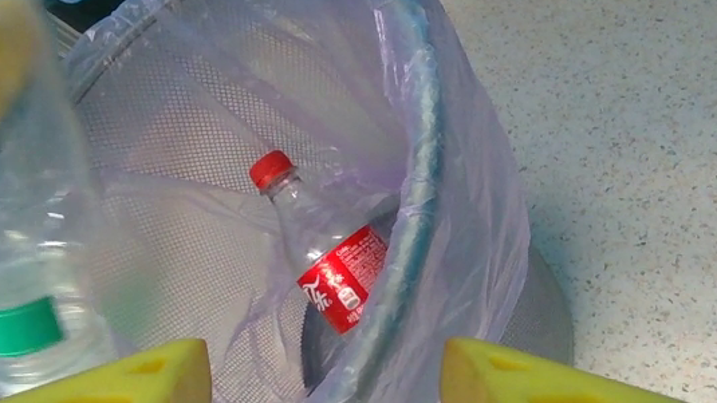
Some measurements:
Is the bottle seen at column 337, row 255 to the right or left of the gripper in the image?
Right.
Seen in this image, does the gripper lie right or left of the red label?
Left.
